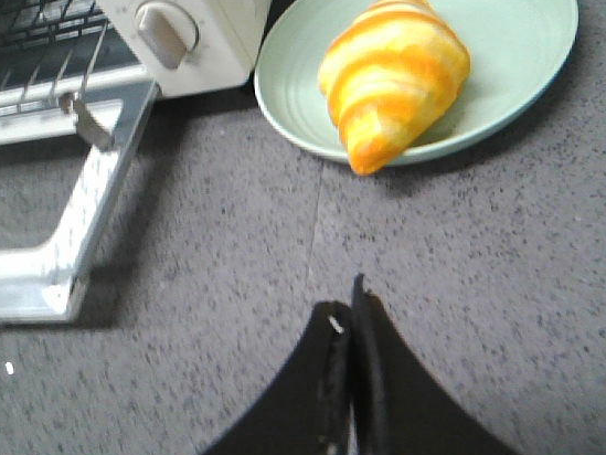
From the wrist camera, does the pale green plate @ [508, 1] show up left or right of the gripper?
From what I can see, right.
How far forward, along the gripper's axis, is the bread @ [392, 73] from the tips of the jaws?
Around 17.6 centimetres forward.
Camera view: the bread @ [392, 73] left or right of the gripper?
Right, no doubt.
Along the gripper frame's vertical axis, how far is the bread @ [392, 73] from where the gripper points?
Move the gripper 3.2 centimetres up.
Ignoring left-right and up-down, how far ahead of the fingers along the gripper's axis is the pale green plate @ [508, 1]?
About 27.4 centimetres along the axis.
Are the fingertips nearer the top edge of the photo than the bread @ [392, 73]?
No.
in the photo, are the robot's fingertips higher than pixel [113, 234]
No.
